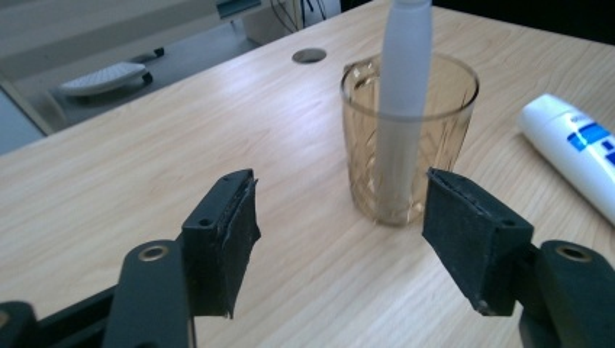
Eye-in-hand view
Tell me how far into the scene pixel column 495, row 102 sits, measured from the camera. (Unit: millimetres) 322 mm
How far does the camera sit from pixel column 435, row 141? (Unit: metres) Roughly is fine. 0.17 m
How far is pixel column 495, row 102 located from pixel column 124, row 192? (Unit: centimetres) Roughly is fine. 38 cm
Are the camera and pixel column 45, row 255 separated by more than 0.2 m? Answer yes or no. yes
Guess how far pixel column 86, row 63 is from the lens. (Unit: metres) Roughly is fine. 1.11 m
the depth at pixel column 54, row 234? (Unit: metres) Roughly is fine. 0.27 m
